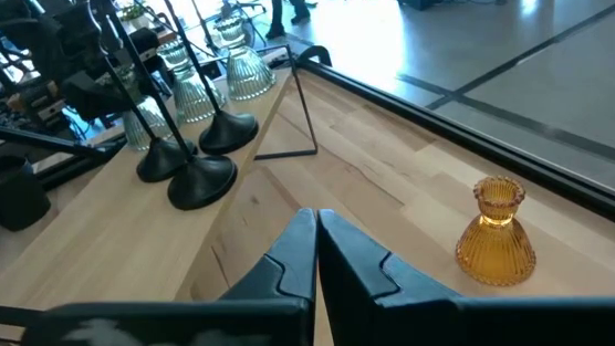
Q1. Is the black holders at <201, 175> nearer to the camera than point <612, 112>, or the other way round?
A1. The black holders at <201, 175> is nearer.

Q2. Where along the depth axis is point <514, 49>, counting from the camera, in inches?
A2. 94.1 inches from the camera.

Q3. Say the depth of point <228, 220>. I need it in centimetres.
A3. Point <228, 220> sits about 51.0 centimetres away.

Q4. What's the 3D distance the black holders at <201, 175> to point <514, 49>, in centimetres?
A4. I get 265.2 centimetres.

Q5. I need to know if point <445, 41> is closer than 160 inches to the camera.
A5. yes

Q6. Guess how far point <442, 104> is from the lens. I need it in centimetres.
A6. It's about 211.8 centimetres away.

